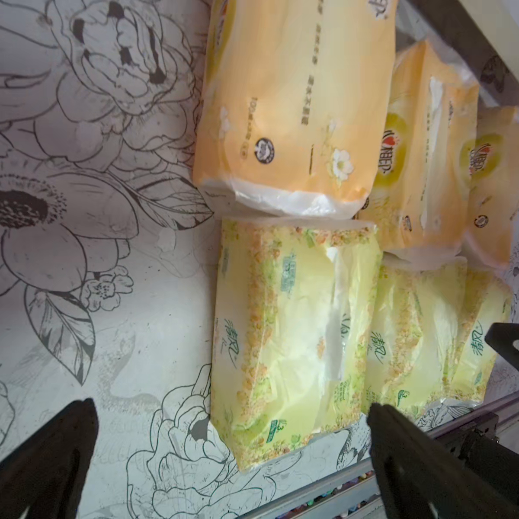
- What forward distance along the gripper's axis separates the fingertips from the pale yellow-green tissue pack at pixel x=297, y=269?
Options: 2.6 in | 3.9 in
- 2.6 in
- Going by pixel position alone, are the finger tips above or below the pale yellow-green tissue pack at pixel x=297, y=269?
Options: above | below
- below
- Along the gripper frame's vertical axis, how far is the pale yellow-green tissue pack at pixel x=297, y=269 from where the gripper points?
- up 0.6 in
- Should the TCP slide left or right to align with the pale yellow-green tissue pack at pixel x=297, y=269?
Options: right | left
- right
